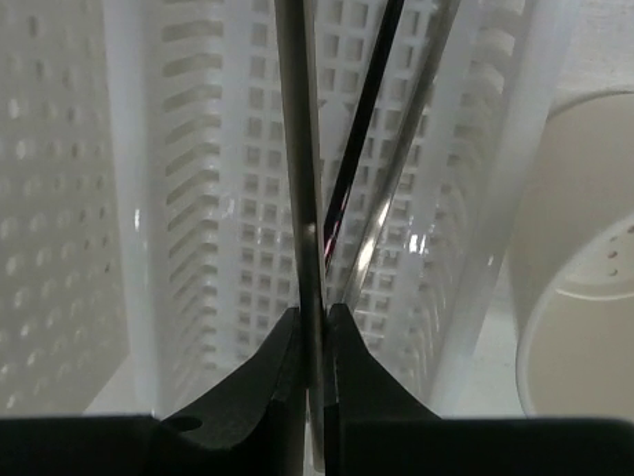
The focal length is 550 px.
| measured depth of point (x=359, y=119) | 16.9cm |
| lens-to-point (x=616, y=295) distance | 17.7cm |
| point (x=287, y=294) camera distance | 20.5cm |
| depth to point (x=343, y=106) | 17.0cm |
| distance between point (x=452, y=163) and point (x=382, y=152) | 2.3cm |
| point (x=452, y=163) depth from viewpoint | 17.2cm |
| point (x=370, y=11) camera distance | 15.7cm |
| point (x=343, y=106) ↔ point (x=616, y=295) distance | 11.0cm |
